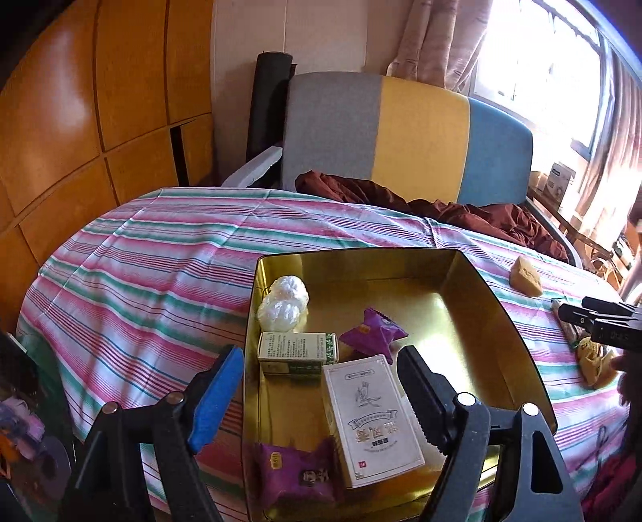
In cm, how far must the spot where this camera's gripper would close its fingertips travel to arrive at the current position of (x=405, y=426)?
9.1

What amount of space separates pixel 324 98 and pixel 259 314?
94.3cm

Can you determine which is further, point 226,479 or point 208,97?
point 208,97

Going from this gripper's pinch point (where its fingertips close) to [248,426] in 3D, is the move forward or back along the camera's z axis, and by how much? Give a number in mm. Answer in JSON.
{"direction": "forward", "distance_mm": 26}

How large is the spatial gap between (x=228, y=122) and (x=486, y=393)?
151.1 cm

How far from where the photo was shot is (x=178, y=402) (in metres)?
0.066

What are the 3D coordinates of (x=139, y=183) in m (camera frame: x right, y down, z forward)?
(-0.707, -0.384, 0.722)

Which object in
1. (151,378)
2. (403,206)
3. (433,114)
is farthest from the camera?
(433,114)

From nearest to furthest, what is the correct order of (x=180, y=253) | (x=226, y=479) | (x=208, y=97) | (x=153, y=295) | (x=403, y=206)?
(x=226, y=479) → (x=153, y=295) → (x=180, y=253) → (x=403, y=206) → (x=208, y=97)

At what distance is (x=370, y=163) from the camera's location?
892 mm

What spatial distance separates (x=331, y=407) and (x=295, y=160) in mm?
987

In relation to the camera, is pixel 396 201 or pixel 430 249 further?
pixel 396 201

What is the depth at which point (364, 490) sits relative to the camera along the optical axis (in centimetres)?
14.9

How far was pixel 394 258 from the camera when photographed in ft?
1.030

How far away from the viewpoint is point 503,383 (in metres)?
0.213

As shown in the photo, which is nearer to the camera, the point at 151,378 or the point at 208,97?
the point at 151,378

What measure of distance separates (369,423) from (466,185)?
1038mm

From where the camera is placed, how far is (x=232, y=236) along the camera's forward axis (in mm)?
404

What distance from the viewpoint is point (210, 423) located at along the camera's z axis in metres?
0.070

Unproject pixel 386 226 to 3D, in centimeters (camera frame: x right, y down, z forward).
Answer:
(12.4, -10.0, 43.8)

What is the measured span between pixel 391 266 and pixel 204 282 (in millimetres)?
262

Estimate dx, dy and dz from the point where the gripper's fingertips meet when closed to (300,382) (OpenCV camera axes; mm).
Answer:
(-18, 66, 97)

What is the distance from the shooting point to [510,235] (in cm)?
52.3

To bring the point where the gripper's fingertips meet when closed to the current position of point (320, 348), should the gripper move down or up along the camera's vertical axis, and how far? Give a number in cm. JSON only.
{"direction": "down", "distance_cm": 2.7}

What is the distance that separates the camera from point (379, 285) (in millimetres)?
328

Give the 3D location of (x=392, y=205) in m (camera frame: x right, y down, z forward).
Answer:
(0.169, -0.176, 0.540)

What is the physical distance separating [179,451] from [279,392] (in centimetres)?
18.2
